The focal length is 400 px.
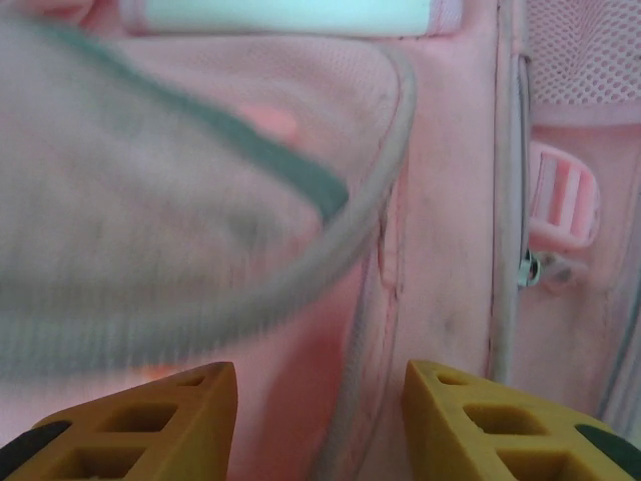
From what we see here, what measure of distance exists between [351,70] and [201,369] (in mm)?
94

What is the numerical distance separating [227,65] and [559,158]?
4.37 inches

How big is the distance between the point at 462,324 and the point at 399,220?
0.104 ft

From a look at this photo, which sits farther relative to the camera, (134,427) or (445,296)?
(445,296)

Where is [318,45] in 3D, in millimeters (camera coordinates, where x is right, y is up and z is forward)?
(0, 62, 127)

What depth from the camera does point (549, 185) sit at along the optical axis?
0.395ft

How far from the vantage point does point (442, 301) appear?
104 mm

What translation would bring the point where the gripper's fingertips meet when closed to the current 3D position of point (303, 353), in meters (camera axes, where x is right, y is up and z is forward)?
(-0.004, 0.004, 0.009)

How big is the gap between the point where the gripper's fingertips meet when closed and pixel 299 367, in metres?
0.010

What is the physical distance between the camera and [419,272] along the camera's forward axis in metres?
0.105

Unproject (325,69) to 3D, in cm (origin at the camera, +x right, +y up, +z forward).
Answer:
(0.2, 5.3, 12.3)

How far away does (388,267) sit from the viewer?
0.104 m

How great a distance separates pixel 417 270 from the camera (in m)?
0.106

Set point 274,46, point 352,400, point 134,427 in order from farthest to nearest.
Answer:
point 274,46, point 352,400, point 134,427

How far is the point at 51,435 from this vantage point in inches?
2.40

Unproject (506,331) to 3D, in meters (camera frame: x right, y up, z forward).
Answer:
(0.048, -0.024, 0.100)

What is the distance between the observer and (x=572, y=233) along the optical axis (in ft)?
0.386

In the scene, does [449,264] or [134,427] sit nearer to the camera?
[134,427]

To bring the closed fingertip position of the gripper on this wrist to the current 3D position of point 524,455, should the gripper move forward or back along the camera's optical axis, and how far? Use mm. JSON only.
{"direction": "back", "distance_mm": 35}

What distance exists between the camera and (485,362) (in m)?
0.099

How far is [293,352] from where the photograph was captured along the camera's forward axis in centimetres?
10.3

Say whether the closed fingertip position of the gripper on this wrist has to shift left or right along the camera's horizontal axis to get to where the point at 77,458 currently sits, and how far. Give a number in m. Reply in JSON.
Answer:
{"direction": "left", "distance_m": 0.037}

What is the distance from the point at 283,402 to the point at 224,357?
19mm

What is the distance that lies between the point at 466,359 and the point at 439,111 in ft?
0.235

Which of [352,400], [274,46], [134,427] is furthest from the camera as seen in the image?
[274,46]

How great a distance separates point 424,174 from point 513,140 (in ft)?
0.090
